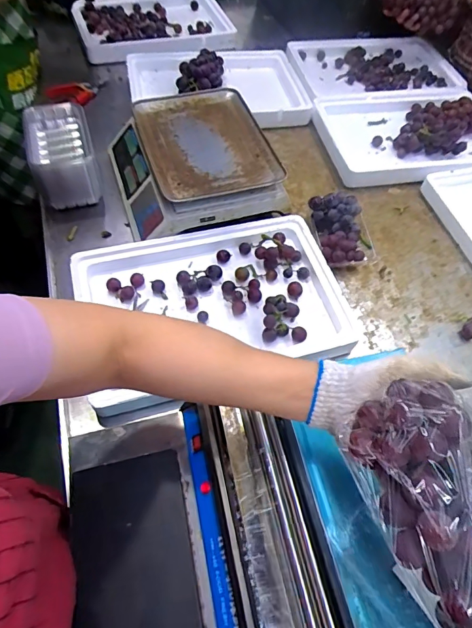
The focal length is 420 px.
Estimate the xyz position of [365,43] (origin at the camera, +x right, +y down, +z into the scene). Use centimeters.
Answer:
(43.1, -90.0, 140.7)

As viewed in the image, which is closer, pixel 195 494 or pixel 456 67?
pixel 195 494

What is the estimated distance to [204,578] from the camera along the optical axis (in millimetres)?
443

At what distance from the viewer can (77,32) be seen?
1252mm

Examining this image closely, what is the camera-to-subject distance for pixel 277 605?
37.9 cm

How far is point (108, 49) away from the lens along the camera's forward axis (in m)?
1.300

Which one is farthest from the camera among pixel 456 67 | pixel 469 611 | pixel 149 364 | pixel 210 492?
pixel 456 67

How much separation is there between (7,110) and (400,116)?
1.046 metres

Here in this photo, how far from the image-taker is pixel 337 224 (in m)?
0.861

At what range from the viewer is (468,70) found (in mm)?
1274

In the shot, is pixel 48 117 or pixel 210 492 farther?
pixel 48 117

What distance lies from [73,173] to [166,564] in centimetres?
71.9

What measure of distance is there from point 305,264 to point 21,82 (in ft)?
2.974

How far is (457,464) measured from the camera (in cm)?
29.1

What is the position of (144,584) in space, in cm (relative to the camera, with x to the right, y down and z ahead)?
(-9.7, 29.0, 44.2)

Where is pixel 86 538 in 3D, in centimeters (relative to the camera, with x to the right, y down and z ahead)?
(-16.5, 24.9, 45.9)

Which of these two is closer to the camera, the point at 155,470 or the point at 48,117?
the point at 155,470

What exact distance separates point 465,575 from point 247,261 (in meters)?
0.627

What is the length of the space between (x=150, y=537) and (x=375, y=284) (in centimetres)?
60.0

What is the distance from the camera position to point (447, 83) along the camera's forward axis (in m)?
1.253

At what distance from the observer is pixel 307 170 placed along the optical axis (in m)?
1.066

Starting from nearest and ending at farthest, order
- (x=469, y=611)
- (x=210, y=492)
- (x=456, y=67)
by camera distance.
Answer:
1. (x=469, y=611)
2. (x=210, y=492)
3. (x=456, y=67)

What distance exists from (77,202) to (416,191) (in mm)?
779
